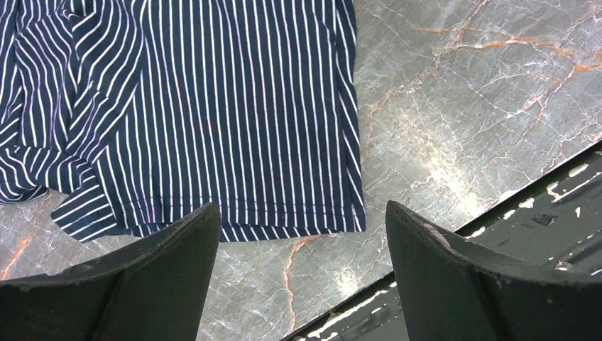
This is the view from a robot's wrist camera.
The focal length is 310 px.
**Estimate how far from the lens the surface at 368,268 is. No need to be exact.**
20 cm

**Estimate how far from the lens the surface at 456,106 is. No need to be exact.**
18 cm

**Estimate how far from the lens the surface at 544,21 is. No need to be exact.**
17 cm

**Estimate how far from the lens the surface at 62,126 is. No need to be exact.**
20 cm

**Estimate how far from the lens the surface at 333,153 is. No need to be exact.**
19 cm

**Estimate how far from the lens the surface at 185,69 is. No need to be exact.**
20 cm

